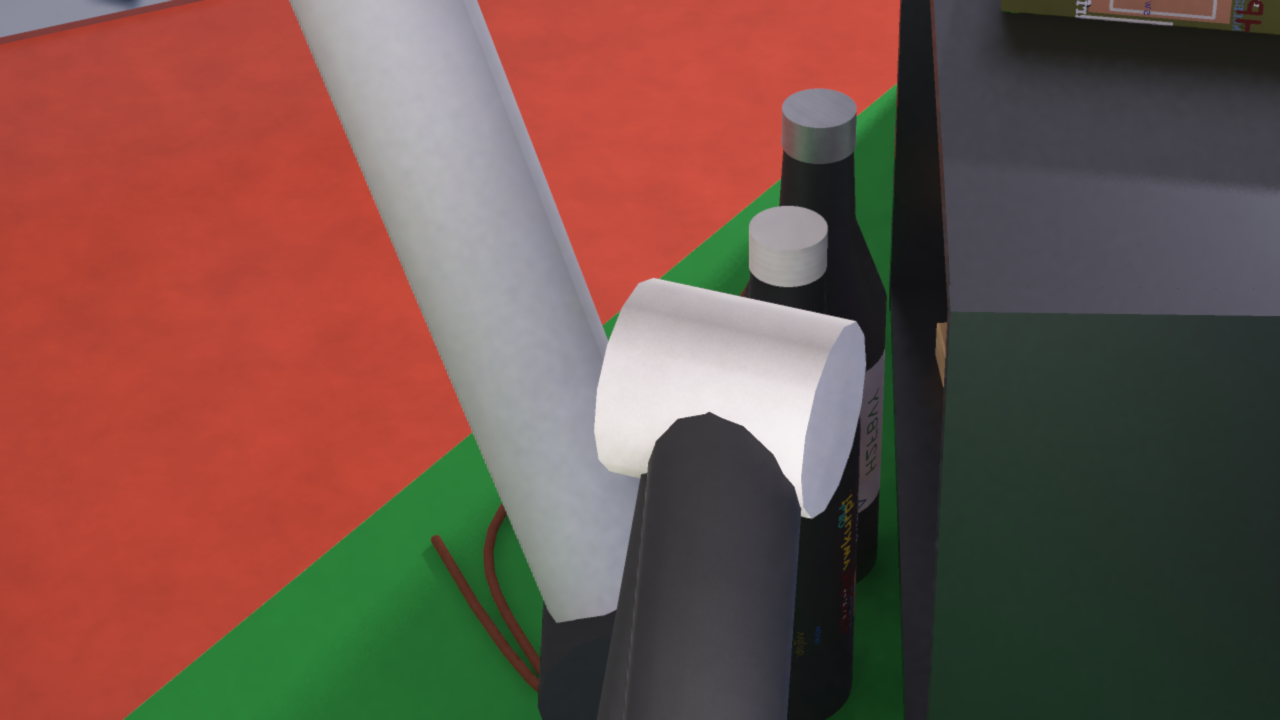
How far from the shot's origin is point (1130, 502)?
1.056 metres

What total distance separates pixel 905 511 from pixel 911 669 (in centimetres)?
10.5

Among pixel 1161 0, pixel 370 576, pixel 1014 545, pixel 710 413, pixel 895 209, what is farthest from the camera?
pixel 895 209

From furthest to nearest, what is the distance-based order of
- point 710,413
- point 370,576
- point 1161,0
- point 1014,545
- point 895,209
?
point 895,209 → point 370,576 → point 1161,0 → point 1014,545 → point 710,413

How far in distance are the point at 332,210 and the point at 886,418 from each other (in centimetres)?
159.6

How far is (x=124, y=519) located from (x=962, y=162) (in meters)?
1.697

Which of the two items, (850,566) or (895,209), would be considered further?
(895,209)

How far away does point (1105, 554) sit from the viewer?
1070mm

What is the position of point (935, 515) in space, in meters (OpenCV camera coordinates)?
(0.131, 0.069, 1.435)

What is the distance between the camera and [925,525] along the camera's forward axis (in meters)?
1.429

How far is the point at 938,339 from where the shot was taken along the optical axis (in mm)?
1517

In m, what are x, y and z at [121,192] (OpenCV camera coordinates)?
(-0.493, -0.159, 3.080)

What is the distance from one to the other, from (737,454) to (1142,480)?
0.200 metres

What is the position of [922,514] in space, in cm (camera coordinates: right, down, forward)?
(12.5, 6.8, 143.5)

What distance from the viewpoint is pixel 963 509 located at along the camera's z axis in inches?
41.77

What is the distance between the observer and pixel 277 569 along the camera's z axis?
262.8 cm

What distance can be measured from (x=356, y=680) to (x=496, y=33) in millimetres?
1992

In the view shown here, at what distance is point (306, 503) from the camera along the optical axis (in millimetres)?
2696

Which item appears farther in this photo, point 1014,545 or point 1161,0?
point 1161,0

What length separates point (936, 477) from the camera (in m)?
1.456

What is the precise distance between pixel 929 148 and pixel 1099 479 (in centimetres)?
49.7

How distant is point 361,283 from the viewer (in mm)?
2953

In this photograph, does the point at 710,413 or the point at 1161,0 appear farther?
the point at 1161,0
